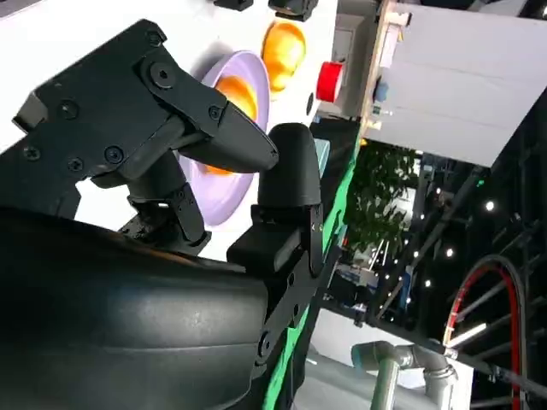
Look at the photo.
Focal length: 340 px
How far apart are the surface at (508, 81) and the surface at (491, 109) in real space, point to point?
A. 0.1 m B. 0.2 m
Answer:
B. 0.2 m
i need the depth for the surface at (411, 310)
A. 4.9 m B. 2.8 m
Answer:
A. 4.9 m
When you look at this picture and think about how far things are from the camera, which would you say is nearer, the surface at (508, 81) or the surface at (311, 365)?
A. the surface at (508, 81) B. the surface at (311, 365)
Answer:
B. the surface at (311, 365)
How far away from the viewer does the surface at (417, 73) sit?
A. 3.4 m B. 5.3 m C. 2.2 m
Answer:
C. 2.2 m
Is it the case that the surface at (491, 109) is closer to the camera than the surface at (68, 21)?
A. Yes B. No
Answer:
B. No
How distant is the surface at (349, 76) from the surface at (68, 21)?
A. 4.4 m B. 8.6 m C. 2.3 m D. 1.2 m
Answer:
C. 2.3 m
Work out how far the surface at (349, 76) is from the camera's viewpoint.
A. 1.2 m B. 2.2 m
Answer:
B. 2.2 m
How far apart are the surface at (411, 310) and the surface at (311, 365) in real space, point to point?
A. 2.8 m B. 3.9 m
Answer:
B. 3.9 m
